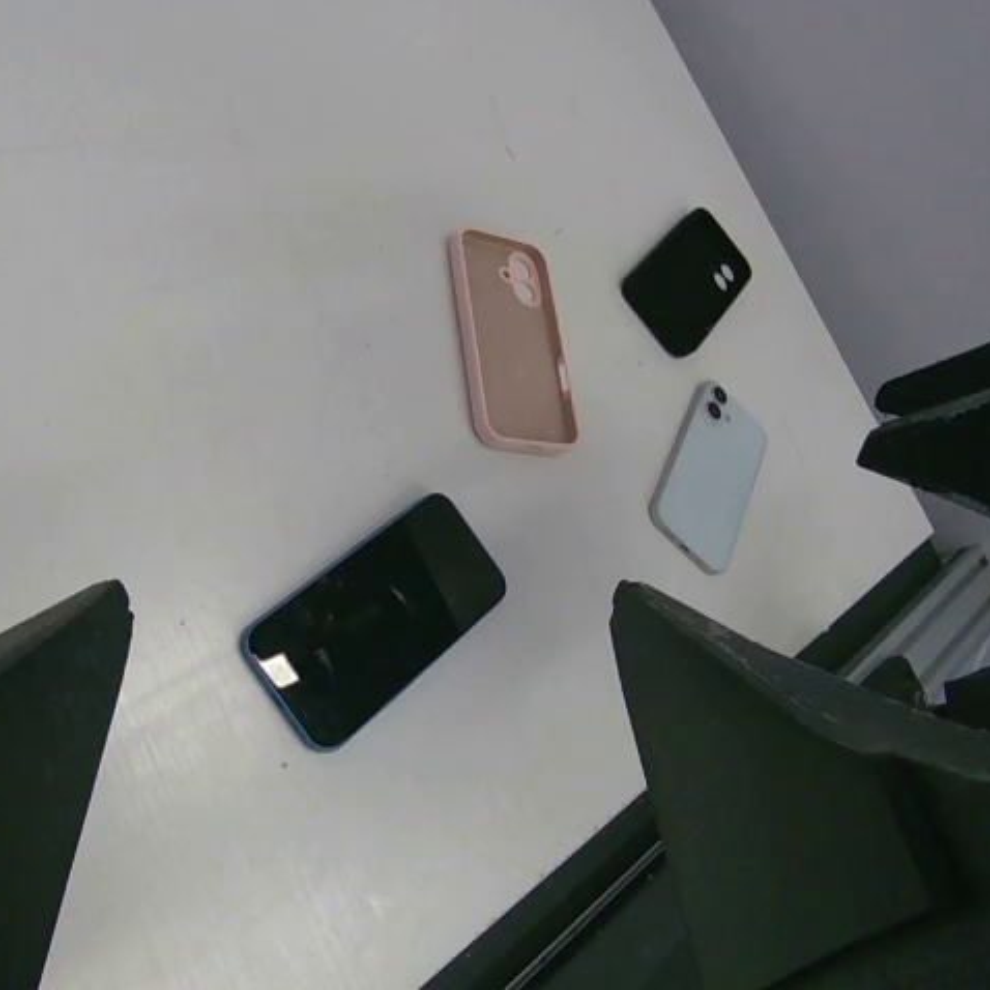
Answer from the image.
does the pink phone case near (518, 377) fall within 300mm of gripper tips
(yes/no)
No.
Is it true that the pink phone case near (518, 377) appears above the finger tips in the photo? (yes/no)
Yes.
